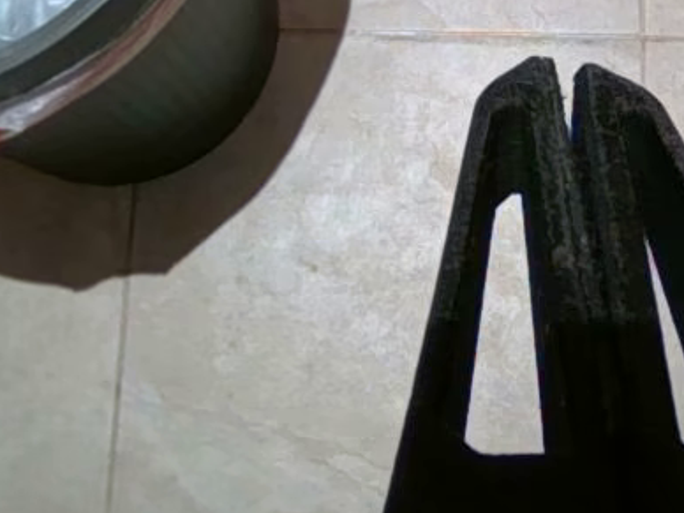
Find the depth of the spot at (237, 244). Answer in a sentence.

It's 685 millimetres away.

Based on this photo, what's the distance between the spot at (237, 244) and the spot at (328, 76)? Tell me briefly.

Around 114 millimetres.

Any idea how far the bin at pixel (157, 104) is from the spot at (649, 62)? Tell me briefly.

Looks like 286 millimetres.

